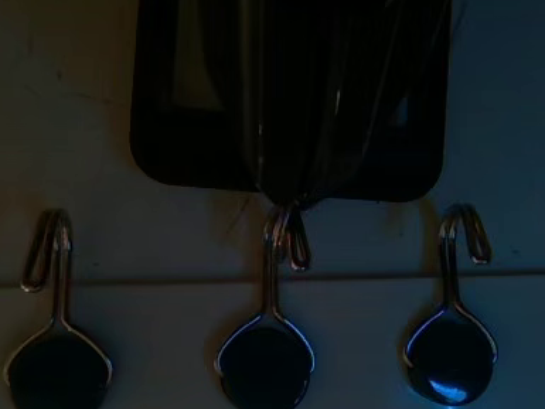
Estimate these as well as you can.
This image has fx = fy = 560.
In camera coordinates, the spot at (296, 338) has a depth of 4.7 inches.
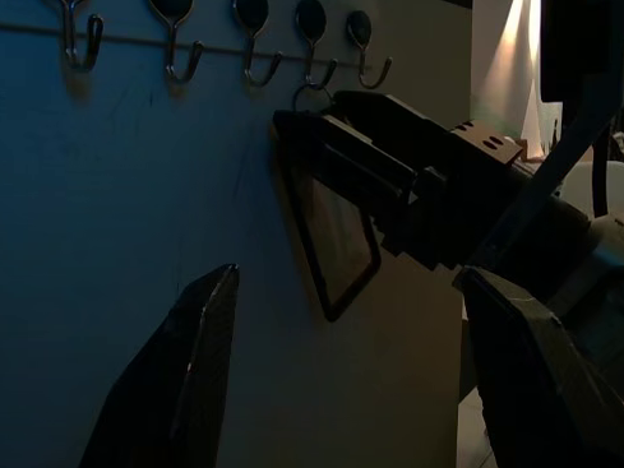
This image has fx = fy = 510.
In camera coordinates, the spot at (346, 60) has a depth of 11.3 inches.
